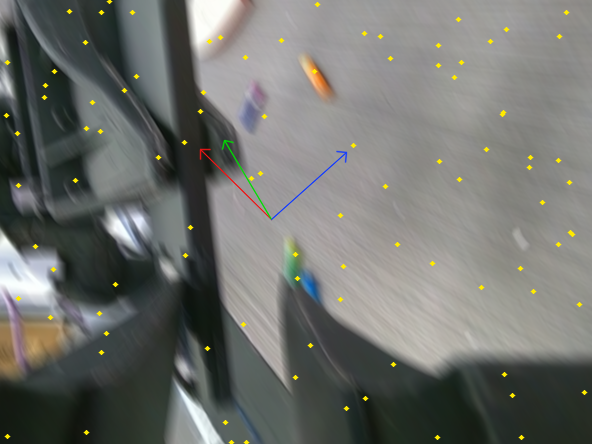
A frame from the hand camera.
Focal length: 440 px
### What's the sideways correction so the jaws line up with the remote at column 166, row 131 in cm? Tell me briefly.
Maybe 1.8 cm to the left.

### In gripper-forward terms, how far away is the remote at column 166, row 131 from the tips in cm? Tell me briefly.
Around 2.1 cm forward.

